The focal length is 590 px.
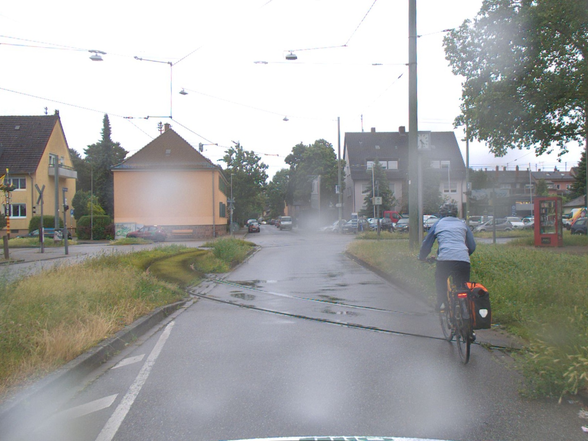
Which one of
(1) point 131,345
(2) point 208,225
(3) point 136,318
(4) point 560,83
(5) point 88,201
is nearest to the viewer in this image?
(1) point 131,345

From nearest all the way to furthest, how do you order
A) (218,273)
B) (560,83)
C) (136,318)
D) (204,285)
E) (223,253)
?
(136,318) → (204,285) → (218,273) → (223,253) → (560,83)

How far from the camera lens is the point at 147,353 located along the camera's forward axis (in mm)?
6971

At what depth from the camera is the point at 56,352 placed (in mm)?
6100

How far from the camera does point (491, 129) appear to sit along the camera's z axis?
2596 cm

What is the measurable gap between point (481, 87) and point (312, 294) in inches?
782

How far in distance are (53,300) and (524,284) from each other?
7.09m

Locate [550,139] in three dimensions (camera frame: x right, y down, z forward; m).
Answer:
(13.73, -4.14, 31.30)

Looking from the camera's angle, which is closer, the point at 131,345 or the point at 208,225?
the point at 131,345

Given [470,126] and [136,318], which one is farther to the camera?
[470,126]

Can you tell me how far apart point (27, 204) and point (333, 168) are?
121 ft

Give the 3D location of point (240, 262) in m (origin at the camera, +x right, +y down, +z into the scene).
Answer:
(-1.96, 1.46, 21.78)

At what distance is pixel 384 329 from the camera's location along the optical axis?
820 cm

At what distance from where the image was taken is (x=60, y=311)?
7.79m

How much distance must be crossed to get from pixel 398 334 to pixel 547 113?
2572 cm

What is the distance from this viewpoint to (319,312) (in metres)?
9.85

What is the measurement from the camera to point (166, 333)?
8.31 metres

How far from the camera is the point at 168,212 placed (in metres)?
60.2

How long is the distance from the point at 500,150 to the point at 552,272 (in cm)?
2229

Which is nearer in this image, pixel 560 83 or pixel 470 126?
pixel 560 83

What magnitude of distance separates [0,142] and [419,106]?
59419mm

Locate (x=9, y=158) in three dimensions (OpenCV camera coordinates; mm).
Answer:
(-30387, -6323, 64439)

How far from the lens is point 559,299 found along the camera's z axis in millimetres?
8802
